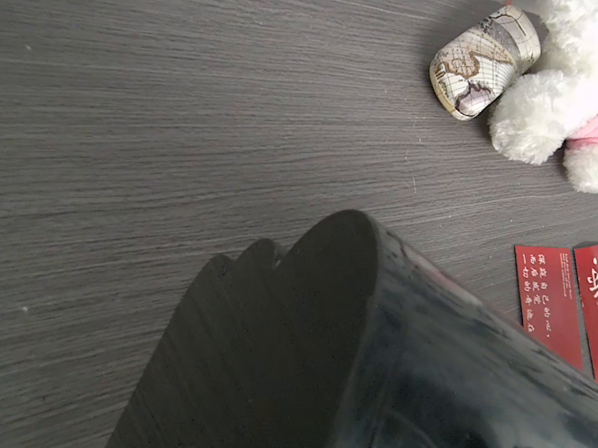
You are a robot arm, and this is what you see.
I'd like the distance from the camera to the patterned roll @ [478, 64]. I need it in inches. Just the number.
14.5

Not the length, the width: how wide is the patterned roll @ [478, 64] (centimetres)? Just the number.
6.1

